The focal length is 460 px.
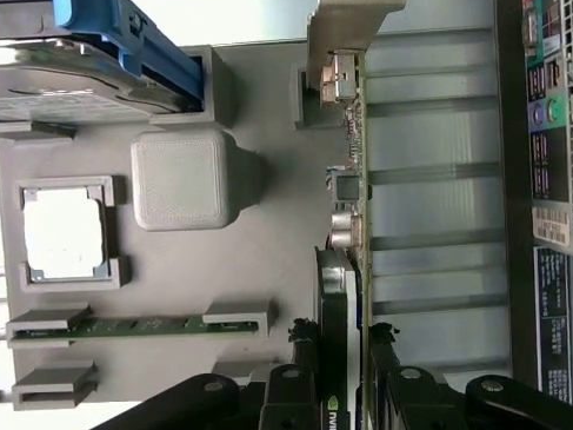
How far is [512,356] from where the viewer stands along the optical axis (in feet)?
0.864

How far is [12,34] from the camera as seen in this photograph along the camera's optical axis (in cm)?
12.5

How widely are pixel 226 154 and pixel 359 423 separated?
0.289 ft

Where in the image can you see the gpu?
[348,189]

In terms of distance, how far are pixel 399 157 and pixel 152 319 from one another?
17.5cm

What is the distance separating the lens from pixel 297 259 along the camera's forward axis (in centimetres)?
27.9

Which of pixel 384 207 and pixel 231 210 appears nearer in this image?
pixel 231 210

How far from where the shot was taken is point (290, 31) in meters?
0.271

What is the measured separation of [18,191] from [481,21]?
28.5cm

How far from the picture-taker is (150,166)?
5.33 inches

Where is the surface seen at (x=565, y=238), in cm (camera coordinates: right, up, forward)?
(13.8, -1.2, 22.1)

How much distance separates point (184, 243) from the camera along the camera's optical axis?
282 mm

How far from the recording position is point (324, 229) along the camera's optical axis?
0.276 meters

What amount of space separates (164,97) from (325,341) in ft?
0.412

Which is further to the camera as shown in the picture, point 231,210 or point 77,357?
point 77,357

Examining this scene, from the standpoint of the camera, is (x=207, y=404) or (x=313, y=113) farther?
(x=313, y=113)

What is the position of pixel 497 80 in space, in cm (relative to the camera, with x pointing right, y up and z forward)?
(11.8, 7.5, 25.0)

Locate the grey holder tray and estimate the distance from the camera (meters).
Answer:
(275, 253), 0.280 meters

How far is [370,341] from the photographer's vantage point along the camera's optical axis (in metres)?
0.140
